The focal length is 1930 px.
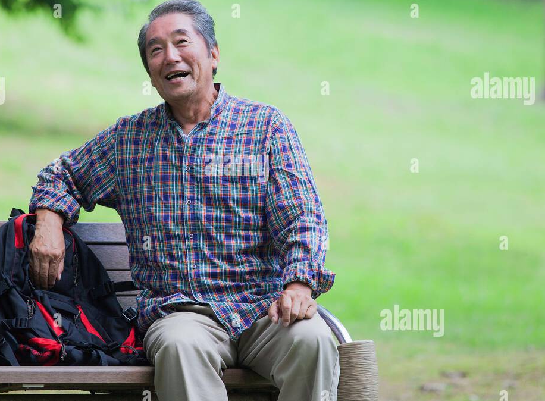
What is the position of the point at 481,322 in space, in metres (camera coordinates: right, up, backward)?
(1.88, -1.10, -17.42)

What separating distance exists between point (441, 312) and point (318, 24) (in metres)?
11.9

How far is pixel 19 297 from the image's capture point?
635 centimetres

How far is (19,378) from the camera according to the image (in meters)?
5.49

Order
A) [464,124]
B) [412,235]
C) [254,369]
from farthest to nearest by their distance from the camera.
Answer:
1. [464,124]
2. [412,235]
3. [254,369]

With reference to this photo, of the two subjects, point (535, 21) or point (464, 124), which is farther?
point (535, 21)

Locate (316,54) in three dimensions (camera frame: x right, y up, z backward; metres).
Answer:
(0.63, 2.08, -27.48)

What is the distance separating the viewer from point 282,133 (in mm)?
6544

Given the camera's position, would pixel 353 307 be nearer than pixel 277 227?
No

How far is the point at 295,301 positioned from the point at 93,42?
20.0m

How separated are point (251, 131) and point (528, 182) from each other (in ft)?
58.7

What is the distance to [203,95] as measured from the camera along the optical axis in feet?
21.8

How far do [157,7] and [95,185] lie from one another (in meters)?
0.66

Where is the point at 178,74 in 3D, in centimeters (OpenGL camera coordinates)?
(-32, 42, -648)

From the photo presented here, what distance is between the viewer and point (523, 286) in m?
19.4

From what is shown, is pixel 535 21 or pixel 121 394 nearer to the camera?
pixel 121 394

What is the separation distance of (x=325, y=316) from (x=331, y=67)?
68.3ft

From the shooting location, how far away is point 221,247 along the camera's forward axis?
6342mm

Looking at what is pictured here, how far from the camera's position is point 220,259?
6.34m

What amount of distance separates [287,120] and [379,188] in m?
16.0

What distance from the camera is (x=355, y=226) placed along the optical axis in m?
20.8

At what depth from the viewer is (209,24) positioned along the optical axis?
669 centimetres

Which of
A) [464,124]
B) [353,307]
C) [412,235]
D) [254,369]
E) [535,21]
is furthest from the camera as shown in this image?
[535,21]
